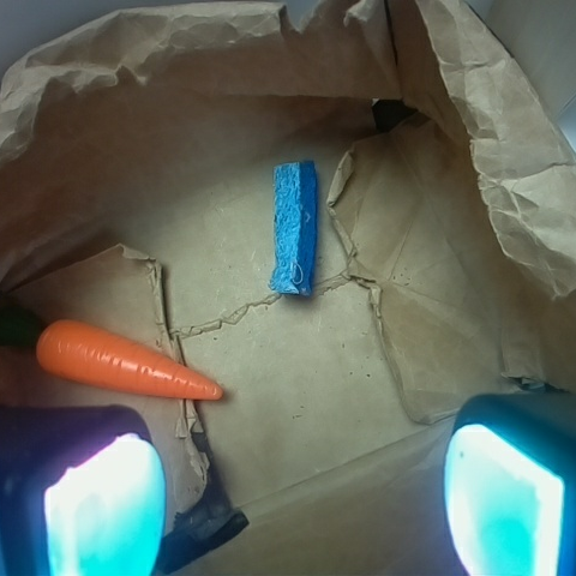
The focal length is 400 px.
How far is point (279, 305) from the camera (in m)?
0.21
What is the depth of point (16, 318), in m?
0.20
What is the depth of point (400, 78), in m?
0.14
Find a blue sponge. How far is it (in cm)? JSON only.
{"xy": [294, 179], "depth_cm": 19.5}
